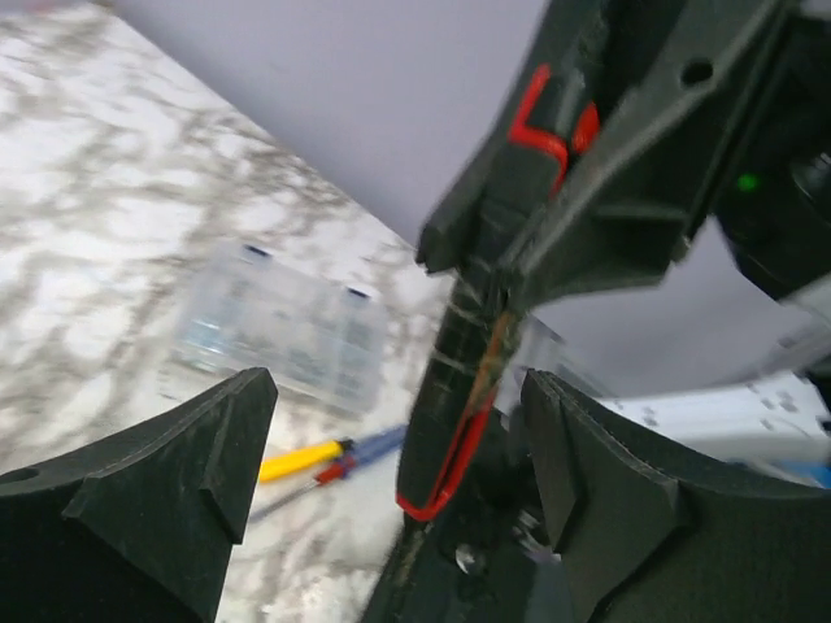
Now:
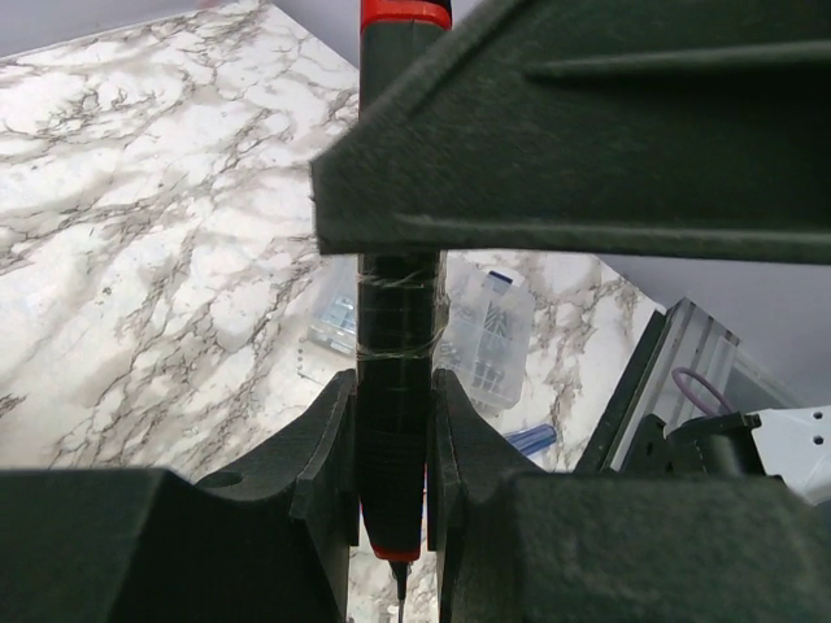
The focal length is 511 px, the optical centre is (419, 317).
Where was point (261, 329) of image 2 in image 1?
[117, 352]
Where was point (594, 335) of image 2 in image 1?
hidden
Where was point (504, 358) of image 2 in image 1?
[363, 367]
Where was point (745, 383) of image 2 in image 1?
[569, 375]
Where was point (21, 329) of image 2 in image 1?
out of view
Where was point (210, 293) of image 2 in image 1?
[59, 319]
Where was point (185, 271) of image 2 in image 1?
[27, 297]
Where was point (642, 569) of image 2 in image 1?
on the gripper
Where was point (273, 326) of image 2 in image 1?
[130, 349]
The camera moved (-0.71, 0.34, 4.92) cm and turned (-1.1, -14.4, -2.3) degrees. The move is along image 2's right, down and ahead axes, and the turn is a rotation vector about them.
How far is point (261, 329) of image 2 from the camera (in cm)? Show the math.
Same point in image 1: (117, 352)
Lens distortion: small
Without the rotation = (117, 352) rotated by (1.1, 14.4, 2.3) degrees = (270, 331)
Shift in x = 270 - 261 = 9 px, too small to triangulate
Depth ≈ 45.6 cm
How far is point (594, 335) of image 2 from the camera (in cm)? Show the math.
Same point in image 1: hidden, so can't triangulate
Depth ≈ 59.3 cm
